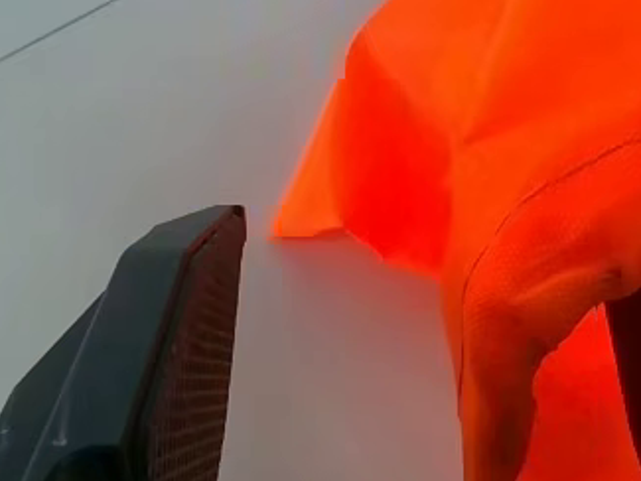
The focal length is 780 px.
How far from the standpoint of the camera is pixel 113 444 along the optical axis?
0.200ft

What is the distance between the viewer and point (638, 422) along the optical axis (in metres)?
0.09

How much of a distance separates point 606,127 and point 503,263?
18mm

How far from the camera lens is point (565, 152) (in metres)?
0.07

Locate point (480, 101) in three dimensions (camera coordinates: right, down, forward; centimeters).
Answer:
(2.0, -1.7, 9.5)

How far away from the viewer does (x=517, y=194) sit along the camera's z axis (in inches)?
2.95

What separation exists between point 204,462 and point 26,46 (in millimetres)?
181

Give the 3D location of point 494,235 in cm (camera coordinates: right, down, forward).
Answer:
(1.6, -0.1, 7.3)

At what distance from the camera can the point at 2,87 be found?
21.6 cm

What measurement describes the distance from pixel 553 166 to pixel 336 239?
89 mm

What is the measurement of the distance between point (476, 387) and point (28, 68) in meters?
0.19

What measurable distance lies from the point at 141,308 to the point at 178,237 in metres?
0.01

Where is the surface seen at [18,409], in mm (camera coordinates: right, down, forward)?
(-25, 14, 66)

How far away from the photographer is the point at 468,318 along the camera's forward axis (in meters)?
0.07

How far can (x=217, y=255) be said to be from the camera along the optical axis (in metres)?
0.09

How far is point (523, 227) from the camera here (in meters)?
0.07

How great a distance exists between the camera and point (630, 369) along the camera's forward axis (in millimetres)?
86
